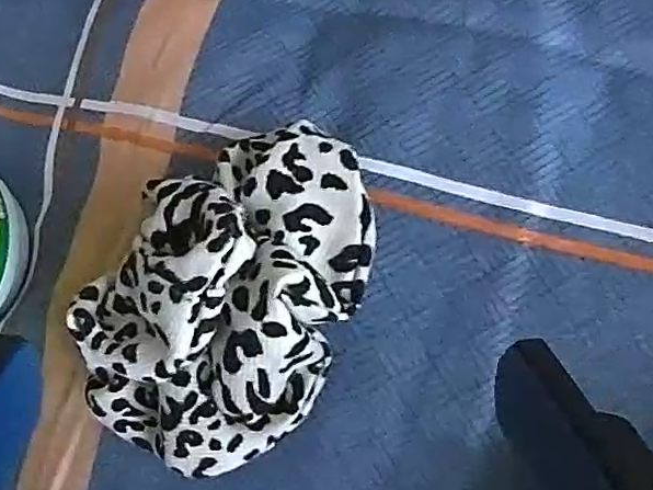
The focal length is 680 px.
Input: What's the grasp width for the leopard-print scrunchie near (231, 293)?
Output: I'd say 0.049 meters.
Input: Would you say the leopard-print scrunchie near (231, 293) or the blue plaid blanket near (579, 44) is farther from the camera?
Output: The blue plaid blanket is the more distant one.
